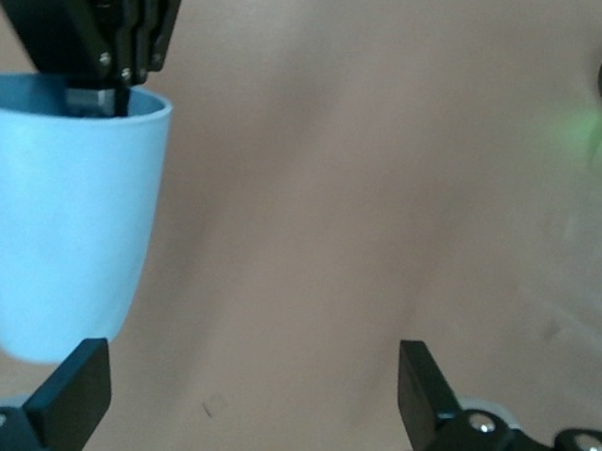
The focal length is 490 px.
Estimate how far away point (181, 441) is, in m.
0.568
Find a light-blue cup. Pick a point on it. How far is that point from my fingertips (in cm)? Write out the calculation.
Where the fingertips would meet: at (254, 369), depth ~ 16.4 cm
Light-blue cup: at (57, 188), depth ~ 23.0 cm
Forward = object depth - fingertip depth = 23.0 - 16.4 = 6.6 cm
Right of the fingertips ~ -9.7 cm
Down from the fingertips ~ -6.0 cm
Distance = sqrt(forward**2 + right**2 + down**2) = sqrt(6.6**2 + (-9.7)**2 + (-6.0)**2) = 13.2 cm
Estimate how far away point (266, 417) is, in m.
0.585
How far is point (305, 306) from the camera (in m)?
0.599
